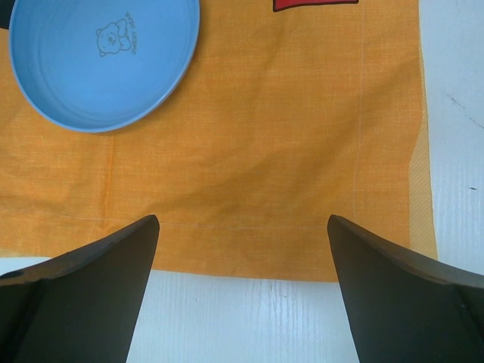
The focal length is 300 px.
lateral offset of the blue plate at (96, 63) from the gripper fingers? Just about 14.7 centimeters to the left.
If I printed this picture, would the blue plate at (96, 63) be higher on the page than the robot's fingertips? Yes.
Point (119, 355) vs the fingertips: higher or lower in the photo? In the photo, point (119, 355) appears lower than the fingertips.
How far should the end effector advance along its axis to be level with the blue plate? 20.2 centimeters more.
